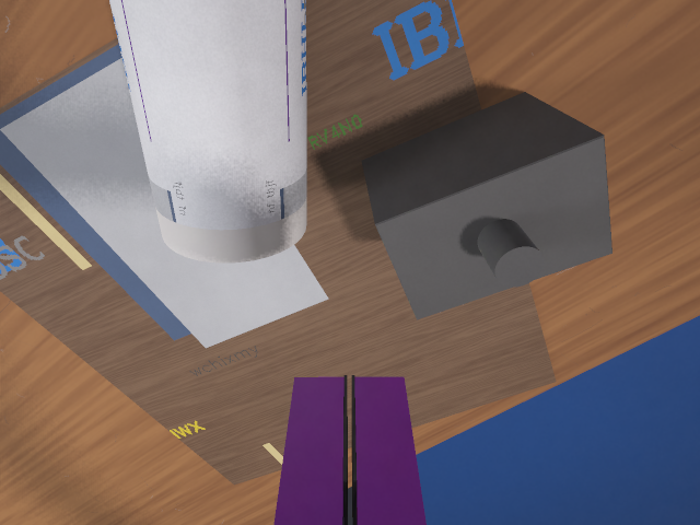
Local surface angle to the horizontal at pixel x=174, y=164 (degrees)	23°
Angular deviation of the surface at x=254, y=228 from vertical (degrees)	65°
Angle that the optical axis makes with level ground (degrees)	56°
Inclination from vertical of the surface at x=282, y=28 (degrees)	37°
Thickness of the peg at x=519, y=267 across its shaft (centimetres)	1.7 centimeters
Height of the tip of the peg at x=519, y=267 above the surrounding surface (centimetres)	2.0 centimeters
